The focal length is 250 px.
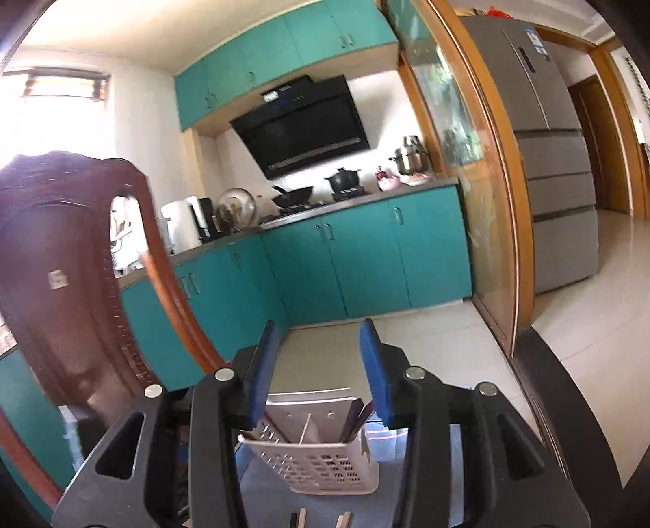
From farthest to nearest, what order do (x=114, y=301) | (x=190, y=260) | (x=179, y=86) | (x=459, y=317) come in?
1. (x=179, y=86)
2. (x=459, y=317)
3. (x=190, y=260)
4. (x=114, y=301)

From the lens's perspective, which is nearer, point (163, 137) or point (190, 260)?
point (190, 260)

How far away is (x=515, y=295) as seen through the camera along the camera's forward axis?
2.423 feet

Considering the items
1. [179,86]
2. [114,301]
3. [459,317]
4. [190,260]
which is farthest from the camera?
[179,86]

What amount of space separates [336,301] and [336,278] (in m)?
0.162

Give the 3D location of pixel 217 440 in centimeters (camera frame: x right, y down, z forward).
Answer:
(-2.7, 4.5, 4.9)

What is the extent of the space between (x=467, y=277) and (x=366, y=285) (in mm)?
644

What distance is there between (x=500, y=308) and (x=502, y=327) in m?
0.092

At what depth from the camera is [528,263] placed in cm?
82.4

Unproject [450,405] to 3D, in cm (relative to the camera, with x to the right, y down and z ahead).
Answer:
(4.2, 4.7, 6.5)

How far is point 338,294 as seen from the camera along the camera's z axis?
1.586m

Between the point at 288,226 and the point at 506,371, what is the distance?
1.424 metres

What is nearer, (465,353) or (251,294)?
(465,353)

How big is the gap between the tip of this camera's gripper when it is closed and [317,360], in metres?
1.299

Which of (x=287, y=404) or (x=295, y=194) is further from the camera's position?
(x=295, y=194)

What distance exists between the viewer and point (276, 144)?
1.690m

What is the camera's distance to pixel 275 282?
1659 mm

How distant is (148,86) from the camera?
3.985 ft

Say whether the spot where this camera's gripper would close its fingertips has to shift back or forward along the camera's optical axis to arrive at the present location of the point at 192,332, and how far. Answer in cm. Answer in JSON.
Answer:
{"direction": "forward", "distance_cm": 22.2}

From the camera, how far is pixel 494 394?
60 mm

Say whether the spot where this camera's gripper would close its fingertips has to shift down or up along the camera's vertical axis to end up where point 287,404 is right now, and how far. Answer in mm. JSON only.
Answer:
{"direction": "down", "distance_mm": 141}

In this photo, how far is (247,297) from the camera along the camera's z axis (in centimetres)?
132.7

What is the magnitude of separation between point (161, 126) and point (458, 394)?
211.1cm

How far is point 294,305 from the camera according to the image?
1.684m

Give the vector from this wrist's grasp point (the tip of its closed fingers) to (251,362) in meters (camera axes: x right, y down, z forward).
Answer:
(-0.028, 0.001, -0.042)

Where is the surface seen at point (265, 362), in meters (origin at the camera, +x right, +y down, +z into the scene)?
(-0.022, 0.038, 0.090)

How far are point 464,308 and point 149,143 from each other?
2.348 meters
